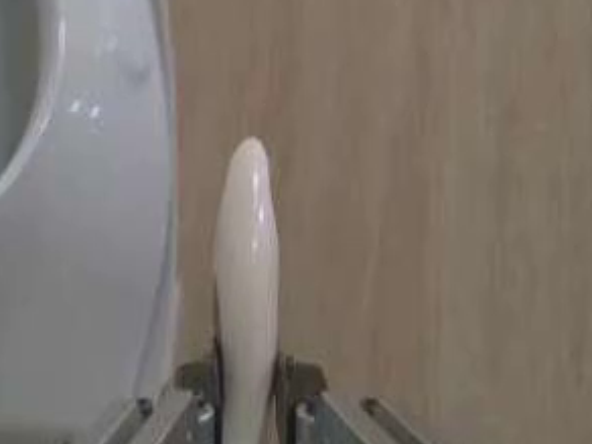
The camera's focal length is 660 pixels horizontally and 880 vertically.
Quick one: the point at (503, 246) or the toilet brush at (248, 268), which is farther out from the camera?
point at (503, 246)
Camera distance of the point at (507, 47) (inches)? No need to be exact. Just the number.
23
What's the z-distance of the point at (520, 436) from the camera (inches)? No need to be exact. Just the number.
21
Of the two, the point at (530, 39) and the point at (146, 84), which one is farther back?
point at (530, 39)
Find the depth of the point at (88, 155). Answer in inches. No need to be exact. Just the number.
12
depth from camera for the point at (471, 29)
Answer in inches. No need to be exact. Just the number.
24
